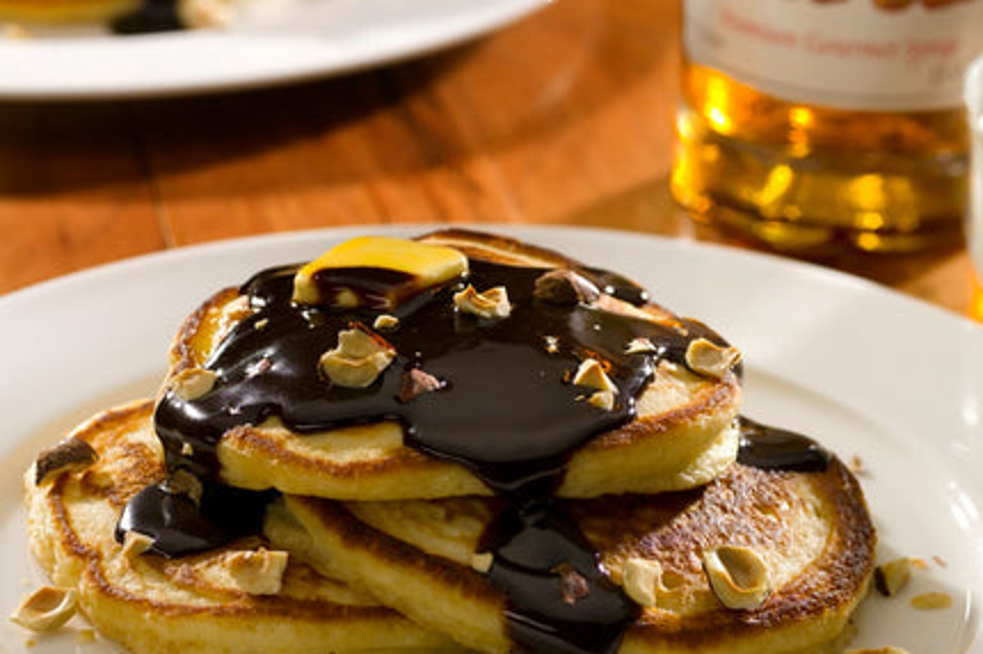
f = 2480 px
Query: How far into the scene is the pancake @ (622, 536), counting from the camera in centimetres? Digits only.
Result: 46.9
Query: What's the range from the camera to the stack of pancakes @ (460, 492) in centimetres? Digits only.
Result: 45.6
